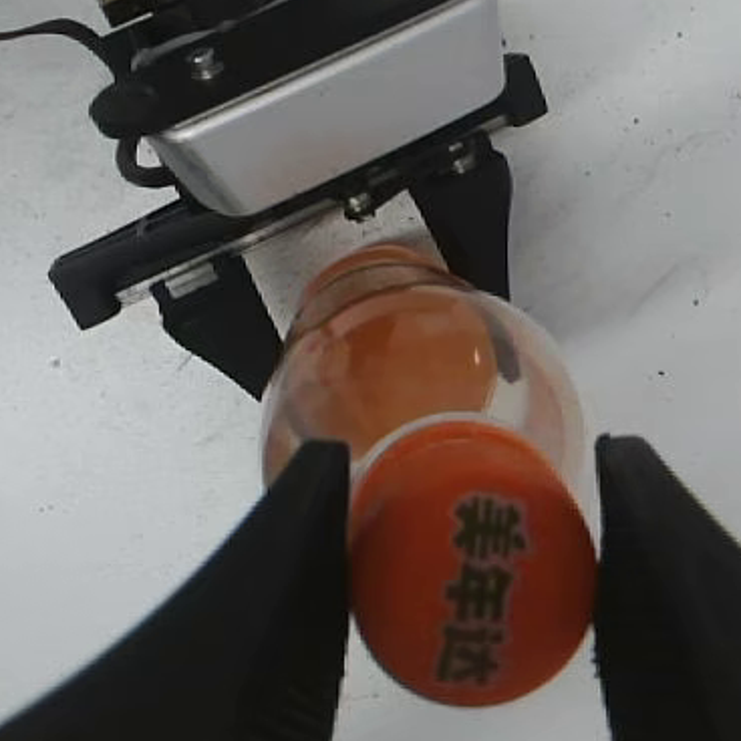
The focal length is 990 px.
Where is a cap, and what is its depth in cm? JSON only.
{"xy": [474, 560], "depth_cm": 11.0}
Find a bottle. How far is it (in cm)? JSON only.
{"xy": [429, 510], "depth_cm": 11.0}
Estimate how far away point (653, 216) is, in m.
0.356
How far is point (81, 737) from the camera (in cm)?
6.6
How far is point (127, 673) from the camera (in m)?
0.074
